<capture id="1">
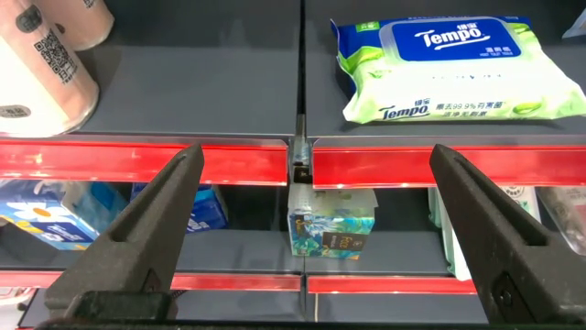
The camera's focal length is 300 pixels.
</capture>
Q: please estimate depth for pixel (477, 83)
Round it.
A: Pixel (477, 83) sits about 0.24 m away.
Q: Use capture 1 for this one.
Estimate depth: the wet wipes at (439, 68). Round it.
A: Depth: 0.24 m.
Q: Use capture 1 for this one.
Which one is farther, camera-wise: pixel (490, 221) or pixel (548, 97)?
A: Pixel (548, 97) lies farther out.
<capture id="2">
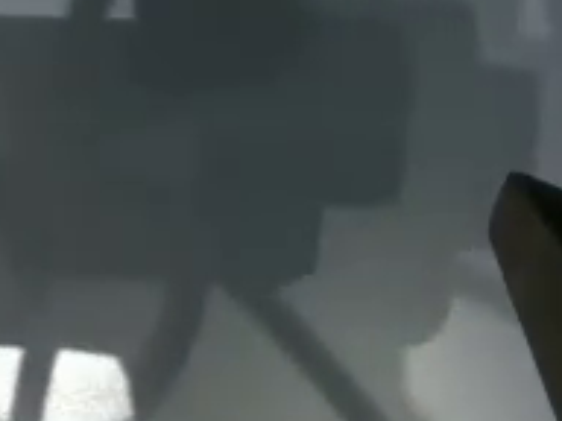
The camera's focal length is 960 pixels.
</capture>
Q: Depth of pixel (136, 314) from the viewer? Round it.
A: Close to 0.17 m.
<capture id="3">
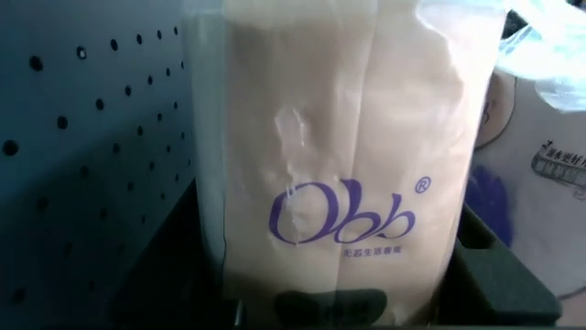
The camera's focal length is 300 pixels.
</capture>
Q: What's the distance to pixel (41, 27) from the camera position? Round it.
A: It's roughly 0.12 m from the lens.
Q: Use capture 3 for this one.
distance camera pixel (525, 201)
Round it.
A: About 0.16 m from the camera.
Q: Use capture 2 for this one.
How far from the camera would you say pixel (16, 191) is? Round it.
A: Close to 0.16 m.
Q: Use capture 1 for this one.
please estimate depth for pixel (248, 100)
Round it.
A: The camera is 0.29 m from pixel (248, 100).
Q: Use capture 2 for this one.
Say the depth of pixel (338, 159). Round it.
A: Maybe 0.17 m.
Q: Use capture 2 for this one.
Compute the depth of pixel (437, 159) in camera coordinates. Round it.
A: I'd say 0.17 m.
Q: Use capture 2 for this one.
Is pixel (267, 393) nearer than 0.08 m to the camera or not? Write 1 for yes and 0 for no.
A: 0
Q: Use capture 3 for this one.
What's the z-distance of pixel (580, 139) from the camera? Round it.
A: Depth: 0.13 m.
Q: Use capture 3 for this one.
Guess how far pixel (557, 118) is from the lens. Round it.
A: It's 0.14 m away.
